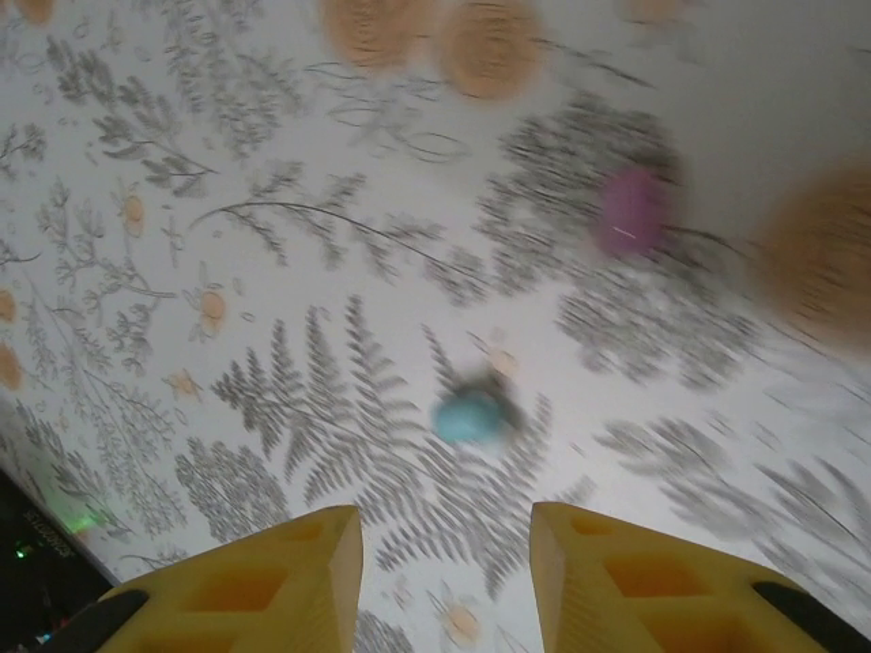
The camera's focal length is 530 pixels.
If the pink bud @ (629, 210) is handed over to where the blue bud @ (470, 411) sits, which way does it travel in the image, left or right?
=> left
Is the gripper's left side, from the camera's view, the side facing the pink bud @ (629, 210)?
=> no
